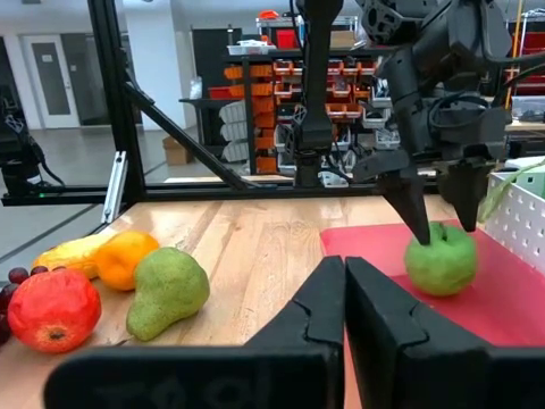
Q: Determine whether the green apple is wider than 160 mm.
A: no
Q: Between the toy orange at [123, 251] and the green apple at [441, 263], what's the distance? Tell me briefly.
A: About 360 mm apart.
